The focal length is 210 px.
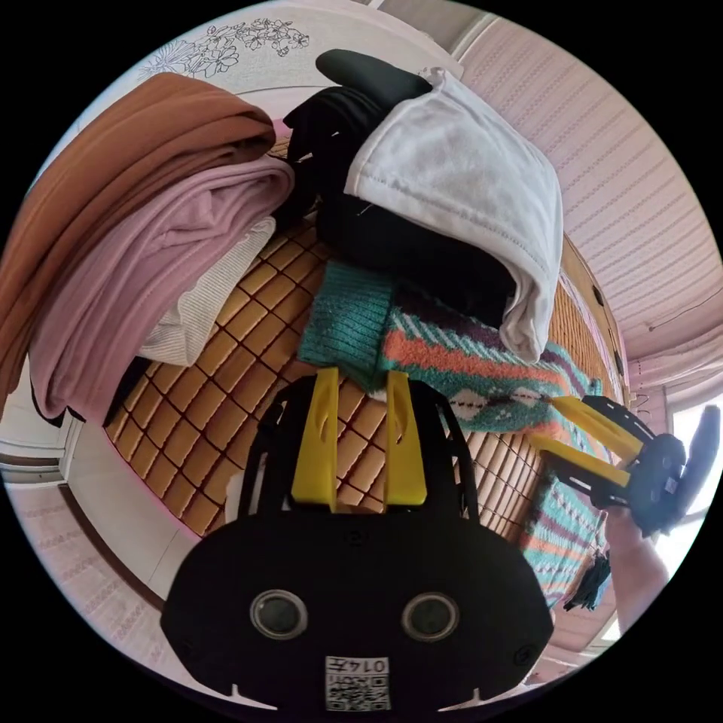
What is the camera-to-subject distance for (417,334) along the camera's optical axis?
0.16 m

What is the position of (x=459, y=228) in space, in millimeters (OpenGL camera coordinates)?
(49, 71, -88)

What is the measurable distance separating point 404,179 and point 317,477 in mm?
135

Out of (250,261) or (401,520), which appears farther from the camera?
(250,261)

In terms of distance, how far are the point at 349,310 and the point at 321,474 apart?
0.390 feet

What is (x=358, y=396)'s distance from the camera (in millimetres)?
168

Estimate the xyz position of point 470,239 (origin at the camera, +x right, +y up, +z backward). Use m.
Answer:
(0.056, 0.067, -0.090)

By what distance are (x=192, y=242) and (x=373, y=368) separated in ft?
0.50

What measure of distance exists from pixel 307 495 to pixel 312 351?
0.11 meters

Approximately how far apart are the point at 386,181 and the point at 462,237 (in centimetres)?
4.8

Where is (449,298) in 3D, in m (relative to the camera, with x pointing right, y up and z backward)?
(0.075, 0.061, -0.170)

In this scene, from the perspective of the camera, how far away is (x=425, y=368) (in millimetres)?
162

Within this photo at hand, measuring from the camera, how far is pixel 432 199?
0.08 meters

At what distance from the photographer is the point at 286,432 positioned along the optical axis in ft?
0.26

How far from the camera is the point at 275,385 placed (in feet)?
0.50

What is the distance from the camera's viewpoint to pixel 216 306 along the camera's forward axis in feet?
0.45

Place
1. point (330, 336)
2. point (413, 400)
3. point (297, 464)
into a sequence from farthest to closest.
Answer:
point (330, 336)
point (413, 400)
point (297, 464)

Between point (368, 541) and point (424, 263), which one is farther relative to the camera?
point (424, 263)

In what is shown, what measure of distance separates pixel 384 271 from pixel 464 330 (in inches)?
3.44

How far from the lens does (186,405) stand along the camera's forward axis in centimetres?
12.9

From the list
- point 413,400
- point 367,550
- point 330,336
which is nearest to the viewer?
point 367,550

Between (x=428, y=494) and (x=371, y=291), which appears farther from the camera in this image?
(x=371, y=291)

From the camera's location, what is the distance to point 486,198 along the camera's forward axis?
78 mm
